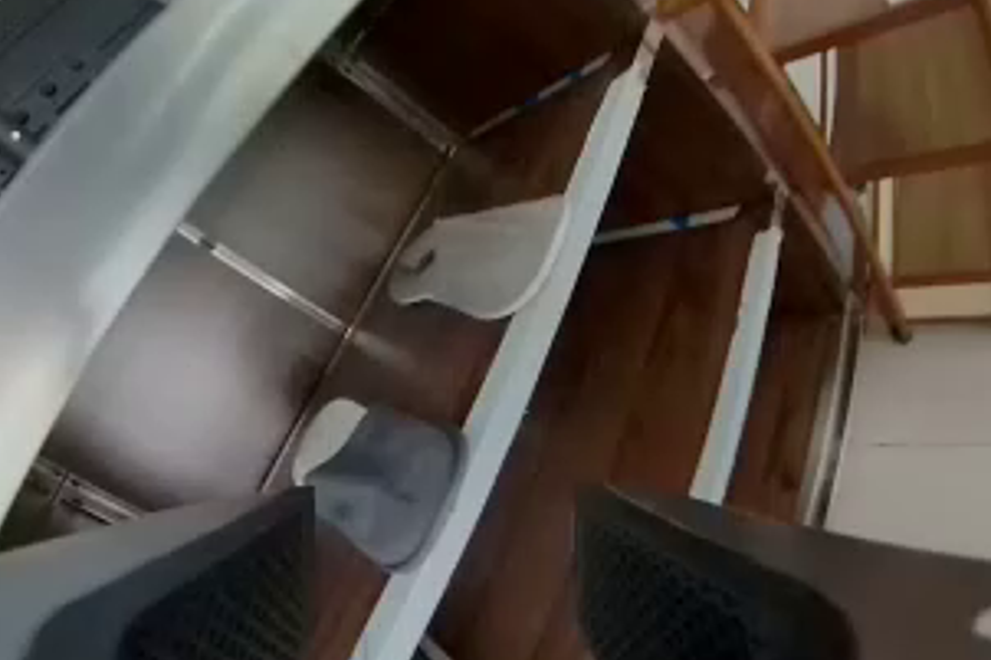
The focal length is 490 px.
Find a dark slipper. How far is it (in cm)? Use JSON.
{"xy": [385, 481], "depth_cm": 31.2}
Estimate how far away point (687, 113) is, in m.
0.534
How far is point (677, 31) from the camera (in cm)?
46.7
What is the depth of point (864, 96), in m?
0.565
